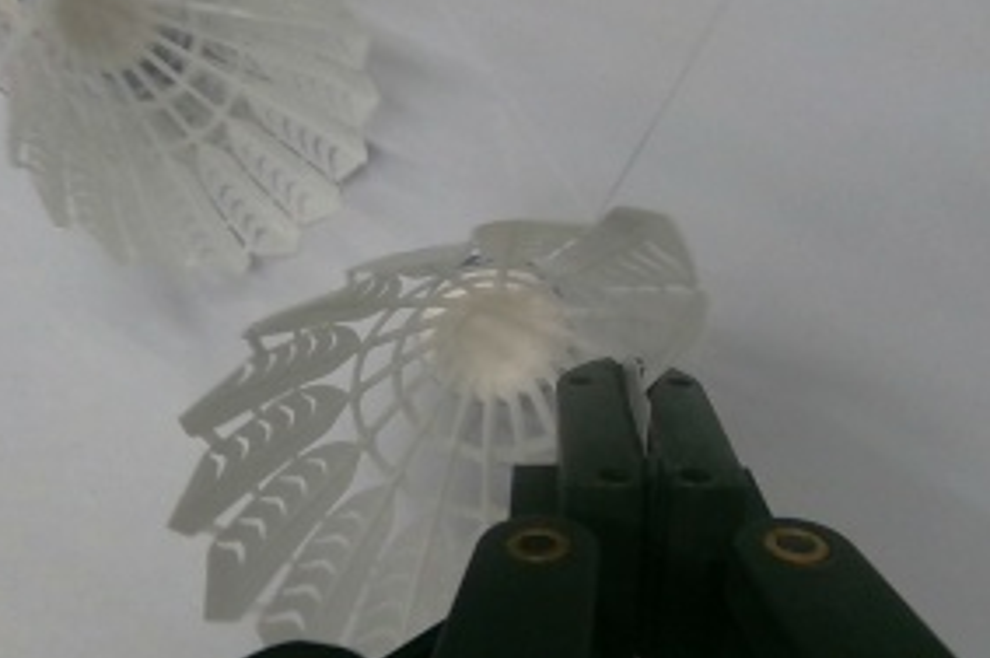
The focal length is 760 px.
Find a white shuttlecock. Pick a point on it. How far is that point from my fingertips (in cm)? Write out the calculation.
Where the fingertips would meet: pixel (622, 450), depth ≈ 11.2 cm
White shuttlecock: pixel (379, 414), depth ≈ 14.6 cm
Ahead = object depth - fingertip depth = 14.6 - 11.2 = 3.4 cm
Right of the fingertips ≈ -4.4 cm
Down from the fingertips ≈ -0.5 cm
Distance = √(ahead² + right² + down²) = √(3.4² + (-4.4)² + (-0.5)²) = 5.6 cm
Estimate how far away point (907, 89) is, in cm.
15.1
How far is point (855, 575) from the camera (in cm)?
6.9
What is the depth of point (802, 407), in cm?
13.9
